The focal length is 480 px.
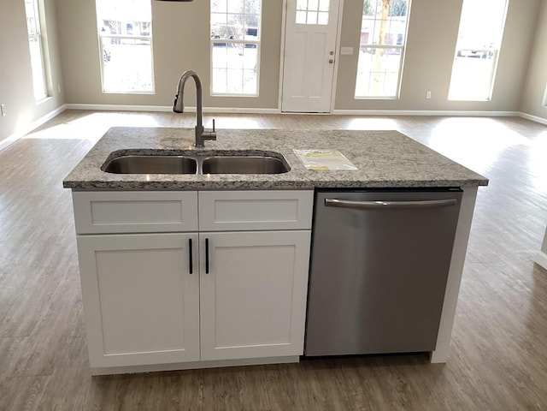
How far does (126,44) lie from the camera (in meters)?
7.70

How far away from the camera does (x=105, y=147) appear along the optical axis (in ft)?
6.90

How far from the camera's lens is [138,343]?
6.34 feet

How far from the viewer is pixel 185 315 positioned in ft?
6.27

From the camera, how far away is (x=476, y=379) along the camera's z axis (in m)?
2.07

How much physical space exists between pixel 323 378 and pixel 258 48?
22.2 ft

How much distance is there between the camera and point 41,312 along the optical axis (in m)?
2.43

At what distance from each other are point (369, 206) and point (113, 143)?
3.88 feet

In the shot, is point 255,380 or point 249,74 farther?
point 249,74

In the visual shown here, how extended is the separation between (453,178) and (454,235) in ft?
0.83

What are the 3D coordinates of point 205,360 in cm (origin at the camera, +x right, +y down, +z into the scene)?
(-28, 65, 201)

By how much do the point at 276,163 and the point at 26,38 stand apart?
212 inches

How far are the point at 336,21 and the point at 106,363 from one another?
23.7 ft

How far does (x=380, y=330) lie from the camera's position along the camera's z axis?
2062mm

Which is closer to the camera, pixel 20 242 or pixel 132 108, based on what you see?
pixel 20 242

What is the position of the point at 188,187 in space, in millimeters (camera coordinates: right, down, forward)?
(-303, -65, 1713)

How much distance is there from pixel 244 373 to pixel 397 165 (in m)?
1.09

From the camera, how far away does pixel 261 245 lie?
6.09 ft

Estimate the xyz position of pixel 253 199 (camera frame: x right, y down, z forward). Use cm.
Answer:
(-7, -2, 177)

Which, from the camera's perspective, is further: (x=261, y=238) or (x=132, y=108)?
(x=132, y=108)

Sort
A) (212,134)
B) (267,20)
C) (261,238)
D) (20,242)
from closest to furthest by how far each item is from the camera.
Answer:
(261,238)
(212,134)
(20,242)
(267,20)

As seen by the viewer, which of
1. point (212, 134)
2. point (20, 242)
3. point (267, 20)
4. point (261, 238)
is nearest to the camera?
point (261, 238)

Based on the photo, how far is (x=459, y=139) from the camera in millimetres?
6781
